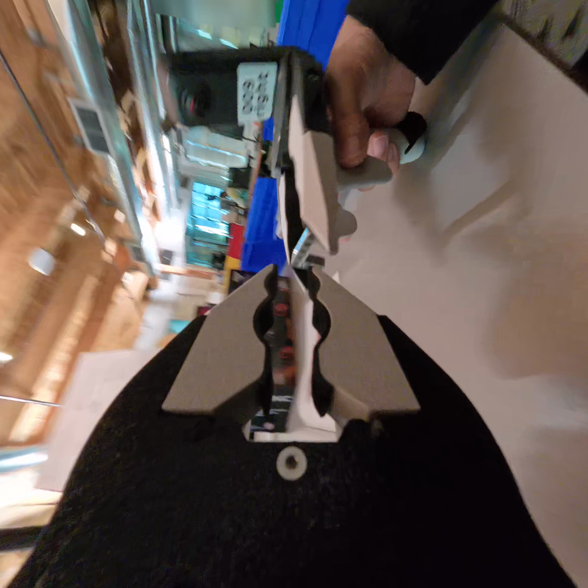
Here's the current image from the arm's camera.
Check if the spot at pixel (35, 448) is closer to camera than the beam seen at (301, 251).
no
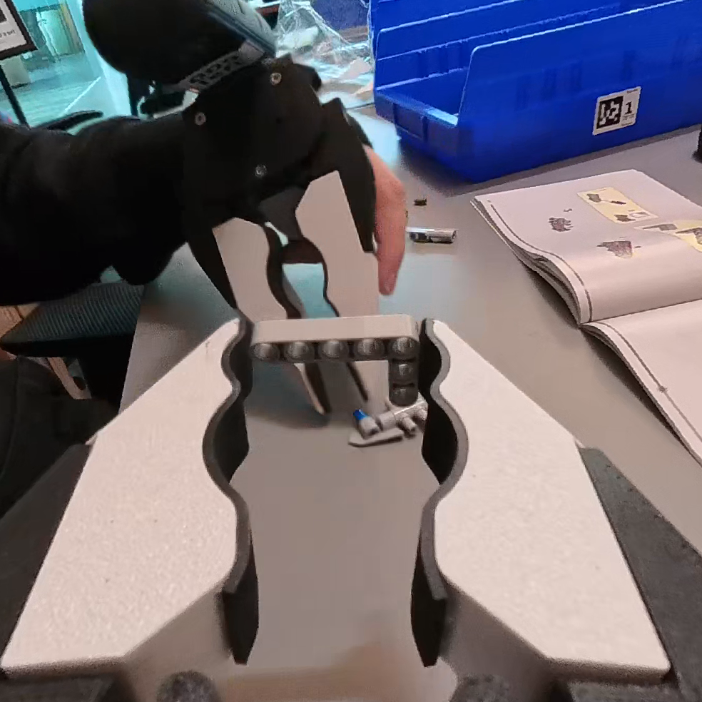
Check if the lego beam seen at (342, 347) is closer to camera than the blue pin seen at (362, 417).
yes
